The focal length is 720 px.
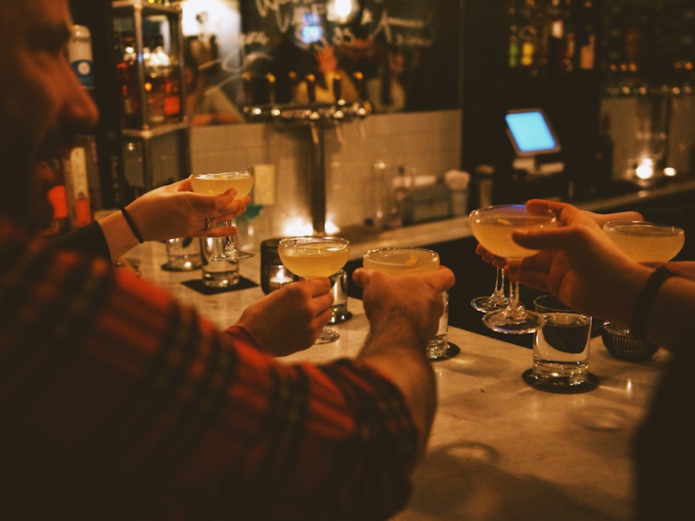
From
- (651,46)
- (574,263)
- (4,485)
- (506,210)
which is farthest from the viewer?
(651,46)

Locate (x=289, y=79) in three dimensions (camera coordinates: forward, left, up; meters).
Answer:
(4.00, 0.32, 1.01)

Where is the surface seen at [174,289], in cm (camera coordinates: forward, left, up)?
(237, 57, -10)

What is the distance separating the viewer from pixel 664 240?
146 centimetres

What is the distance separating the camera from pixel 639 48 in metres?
5.69

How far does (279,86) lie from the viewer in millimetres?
3987

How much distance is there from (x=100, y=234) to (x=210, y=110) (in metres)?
2.10

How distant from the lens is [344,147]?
420 centimetres

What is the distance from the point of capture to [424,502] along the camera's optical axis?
1.11 meters

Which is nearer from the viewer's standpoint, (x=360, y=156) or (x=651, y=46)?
(x=360, y=156)

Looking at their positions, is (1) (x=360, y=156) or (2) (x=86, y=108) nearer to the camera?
(2) (x=86, y=108)

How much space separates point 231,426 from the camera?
27.3 inches

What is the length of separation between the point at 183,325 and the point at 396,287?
48cm

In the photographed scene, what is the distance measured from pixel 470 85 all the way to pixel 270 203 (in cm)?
161

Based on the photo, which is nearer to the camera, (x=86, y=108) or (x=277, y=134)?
(x=86, y=108)

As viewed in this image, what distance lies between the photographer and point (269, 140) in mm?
3912

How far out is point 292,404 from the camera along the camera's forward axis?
0.74 meters

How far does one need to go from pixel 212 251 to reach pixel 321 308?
1.14 m

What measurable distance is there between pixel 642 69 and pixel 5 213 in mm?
5909

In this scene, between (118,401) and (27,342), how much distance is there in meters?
0.10

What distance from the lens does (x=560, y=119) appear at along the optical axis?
495cm

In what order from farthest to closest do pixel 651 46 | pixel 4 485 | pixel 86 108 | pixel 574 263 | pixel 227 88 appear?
1. pixel 651 46
2. pixel 227 88
3. pixel 574 263
4. pixel 86 108
5. pixel 4 485

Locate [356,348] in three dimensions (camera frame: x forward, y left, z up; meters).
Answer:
(1.76, -0.02, -0.22)
